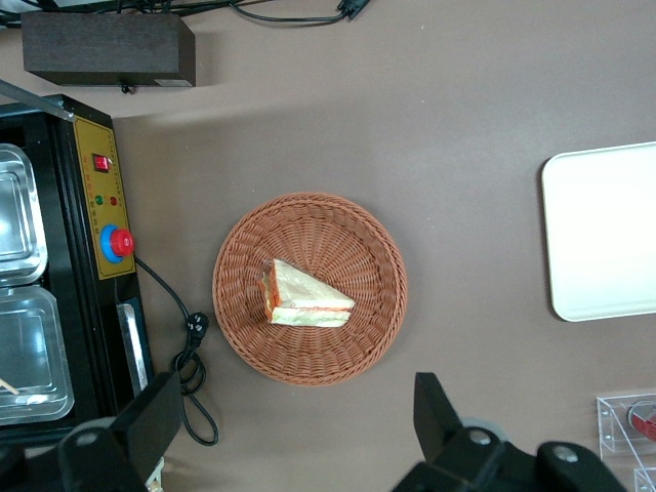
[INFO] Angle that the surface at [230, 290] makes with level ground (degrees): 56
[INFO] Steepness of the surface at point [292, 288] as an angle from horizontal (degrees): 69
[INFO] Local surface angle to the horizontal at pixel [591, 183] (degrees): 0
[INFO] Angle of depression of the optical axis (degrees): 85
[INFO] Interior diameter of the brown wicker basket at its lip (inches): 10.8
